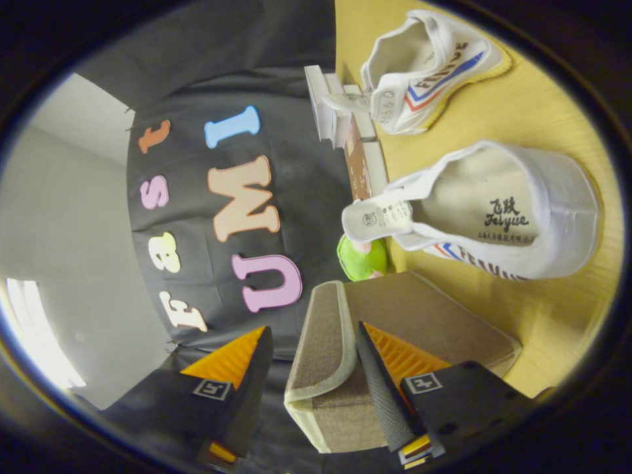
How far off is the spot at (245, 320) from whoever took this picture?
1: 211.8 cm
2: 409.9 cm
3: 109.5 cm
3: 109.5 cm

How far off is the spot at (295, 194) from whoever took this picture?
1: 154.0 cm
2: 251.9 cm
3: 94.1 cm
3: 94.1 cm

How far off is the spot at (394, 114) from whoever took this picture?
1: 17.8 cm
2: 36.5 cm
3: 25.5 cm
1: 17.8 cm

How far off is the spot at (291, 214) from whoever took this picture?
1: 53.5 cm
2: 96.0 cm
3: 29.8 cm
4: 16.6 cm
2: 96.0 cm

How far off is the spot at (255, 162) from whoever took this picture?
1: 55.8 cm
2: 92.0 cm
2: 92.0 cm

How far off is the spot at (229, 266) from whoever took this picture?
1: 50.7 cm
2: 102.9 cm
2: 102.9 cm

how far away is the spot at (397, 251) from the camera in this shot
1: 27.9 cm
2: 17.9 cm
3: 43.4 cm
3: 43.4 cm

